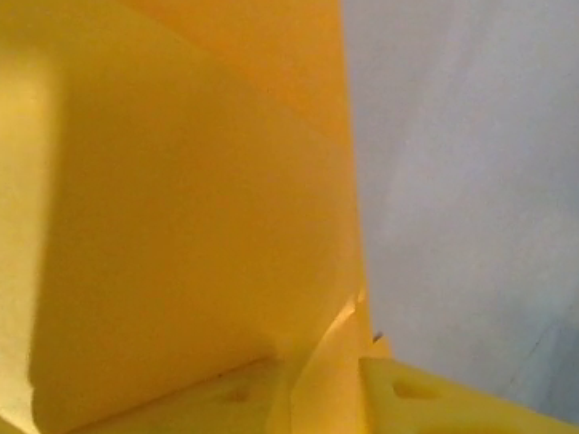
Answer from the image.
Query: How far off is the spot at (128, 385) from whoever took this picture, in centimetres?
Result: 7.9
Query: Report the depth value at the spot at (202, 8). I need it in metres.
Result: 0.071
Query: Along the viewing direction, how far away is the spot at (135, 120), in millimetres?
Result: 70
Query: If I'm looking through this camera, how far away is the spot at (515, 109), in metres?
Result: 0.125
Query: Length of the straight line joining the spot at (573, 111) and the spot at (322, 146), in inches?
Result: 3.2
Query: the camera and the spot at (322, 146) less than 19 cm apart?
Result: Yep.
